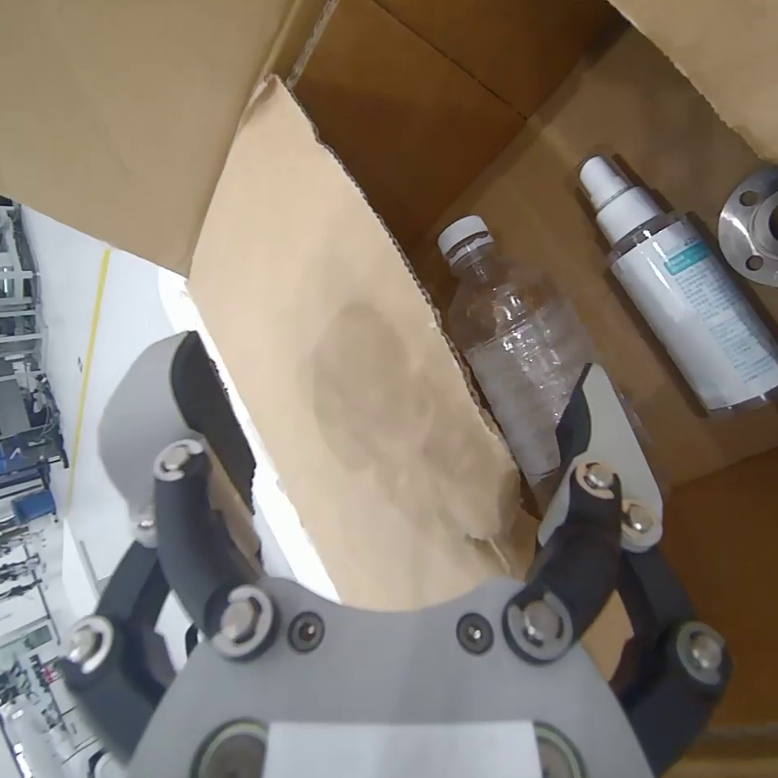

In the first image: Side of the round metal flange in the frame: right.
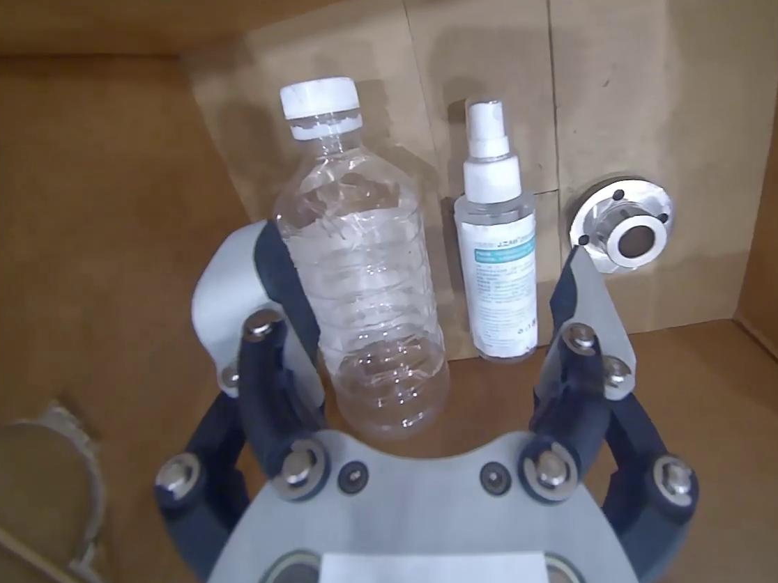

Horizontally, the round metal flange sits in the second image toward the right.
